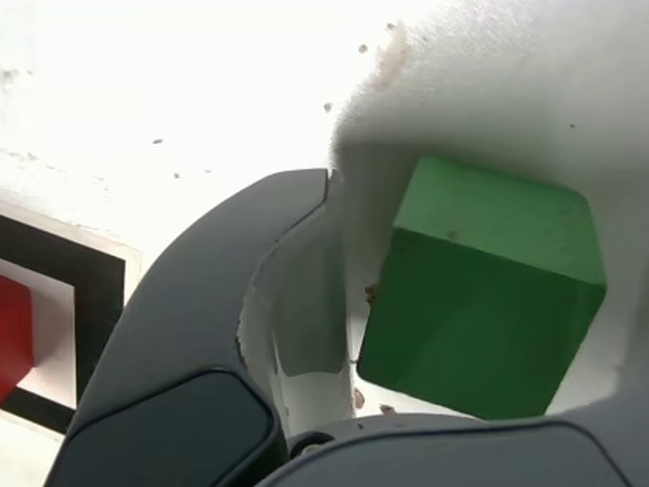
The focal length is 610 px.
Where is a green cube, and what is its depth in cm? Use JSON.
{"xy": [489, 286], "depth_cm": 11.3}
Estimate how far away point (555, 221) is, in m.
0.126
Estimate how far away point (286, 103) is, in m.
0.149
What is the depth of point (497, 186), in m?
0.135
